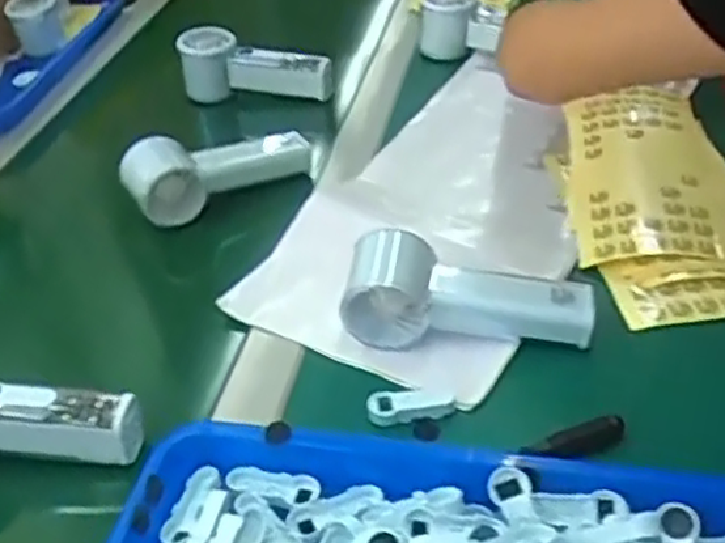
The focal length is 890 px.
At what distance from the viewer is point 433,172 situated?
2.351 ft

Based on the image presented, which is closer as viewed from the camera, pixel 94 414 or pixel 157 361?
pixel 94 414

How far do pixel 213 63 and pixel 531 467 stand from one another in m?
0.49

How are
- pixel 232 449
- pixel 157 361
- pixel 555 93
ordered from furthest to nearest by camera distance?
pixel 157 361
pixel 555 93
pixel 232 449

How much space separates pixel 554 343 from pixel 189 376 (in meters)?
0.96

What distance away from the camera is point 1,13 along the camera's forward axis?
920mm

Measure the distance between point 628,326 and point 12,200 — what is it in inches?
30.99

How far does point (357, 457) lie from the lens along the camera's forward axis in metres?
0.47

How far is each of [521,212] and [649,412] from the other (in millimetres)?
168

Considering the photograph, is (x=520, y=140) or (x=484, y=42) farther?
(x=484, y=42)

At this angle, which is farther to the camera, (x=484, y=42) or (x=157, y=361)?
(x=157, y=361)

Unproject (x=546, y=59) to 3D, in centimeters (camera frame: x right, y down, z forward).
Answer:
(11.2, -12.9, 54.0)

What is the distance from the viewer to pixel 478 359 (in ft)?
1.85

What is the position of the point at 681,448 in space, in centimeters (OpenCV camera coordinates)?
(21.0, 11.6, 60.0)

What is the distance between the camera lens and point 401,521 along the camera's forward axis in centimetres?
43.4

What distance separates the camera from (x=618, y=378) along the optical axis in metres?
0.58

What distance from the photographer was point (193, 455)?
0.48 m

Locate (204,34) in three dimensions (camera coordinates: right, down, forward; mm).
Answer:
(-146, -219, 809)

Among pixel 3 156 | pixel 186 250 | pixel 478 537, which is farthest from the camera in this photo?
pixel 3 156

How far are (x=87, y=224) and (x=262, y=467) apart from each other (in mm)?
793

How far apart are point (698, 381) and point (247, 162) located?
14.49 inches

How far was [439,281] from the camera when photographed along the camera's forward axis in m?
0.55

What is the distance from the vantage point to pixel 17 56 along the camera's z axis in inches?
36.76
